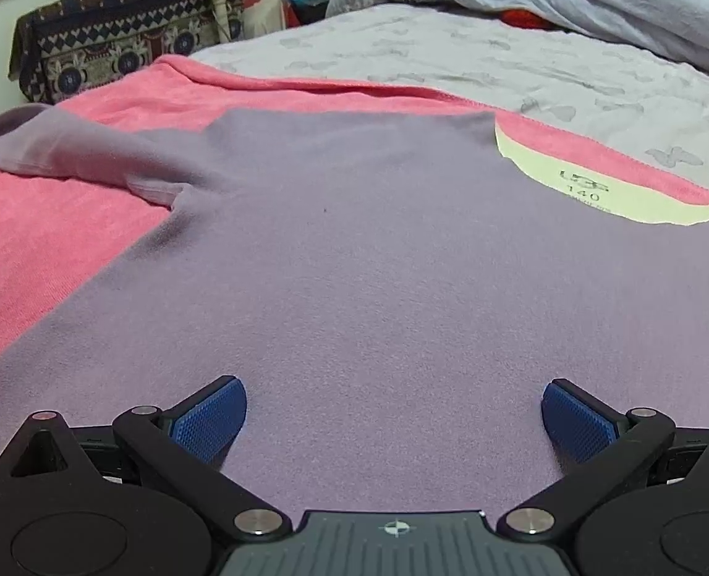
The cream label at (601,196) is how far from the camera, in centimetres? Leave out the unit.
23.8
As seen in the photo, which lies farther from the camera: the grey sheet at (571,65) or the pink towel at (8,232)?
grey sheet
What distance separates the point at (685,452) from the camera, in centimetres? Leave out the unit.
7.0
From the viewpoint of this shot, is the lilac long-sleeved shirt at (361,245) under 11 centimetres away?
no
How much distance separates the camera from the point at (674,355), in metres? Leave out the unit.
0.142
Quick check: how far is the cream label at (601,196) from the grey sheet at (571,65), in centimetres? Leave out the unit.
36.0
